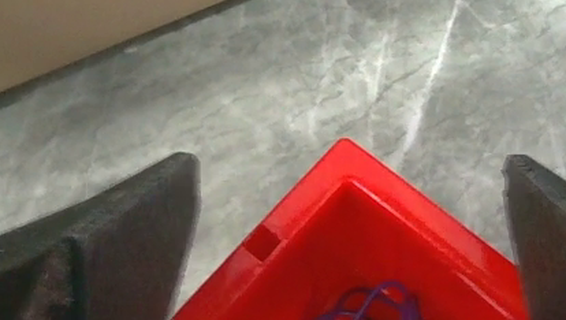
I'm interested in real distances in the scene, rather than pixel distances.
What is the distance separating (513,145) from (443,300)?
0.09 metres

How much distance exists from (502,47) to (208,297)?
17.6 cm

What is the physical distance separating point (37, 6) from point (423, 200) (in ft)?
0.53

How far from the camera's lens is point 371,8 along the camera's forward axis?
268mm

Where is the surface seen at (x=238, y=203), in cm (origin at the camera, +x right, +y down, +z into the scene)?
(-1.6, 1.6, 23.7)

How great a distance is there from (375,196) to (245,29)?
14.7cm

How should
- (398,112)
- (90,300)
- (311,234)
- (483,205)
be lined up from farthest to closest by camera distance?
(398,112) > (483,205) > (311,234) > (90,300)

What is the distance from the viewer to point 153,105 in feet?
0.85

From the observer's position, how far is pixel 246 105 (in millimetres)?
255

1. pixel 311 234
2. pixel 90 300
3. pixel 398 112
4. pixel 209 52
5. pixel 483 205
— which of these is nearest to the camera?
pixel 90 300

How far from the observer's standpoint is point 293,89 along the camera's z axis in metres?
0.26

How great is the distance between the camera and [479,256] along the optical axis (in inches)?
5.44

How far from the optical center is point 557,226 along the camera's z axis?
10.3 cm

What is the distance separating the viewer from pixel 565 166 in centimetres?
22.4

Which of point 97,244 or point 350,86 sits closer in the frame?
point 97,244

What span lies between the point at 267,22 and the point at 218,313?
0.16m

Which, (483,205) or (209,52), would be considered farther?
(209,52)

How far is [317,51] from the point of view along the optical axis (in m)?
0.26

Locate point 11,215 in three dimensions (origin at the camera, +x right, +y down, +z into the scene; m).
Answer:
(-0.103, 0.020, 0.248)

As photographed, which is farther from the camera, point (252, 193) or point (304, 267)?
point (252, 193)

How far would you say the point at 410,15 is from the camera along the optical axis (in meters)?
0.26

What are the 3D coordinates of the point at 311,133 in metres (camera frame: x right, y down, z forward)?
(0.012, -0.011, 0.246)

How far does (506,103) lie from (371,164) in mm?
117
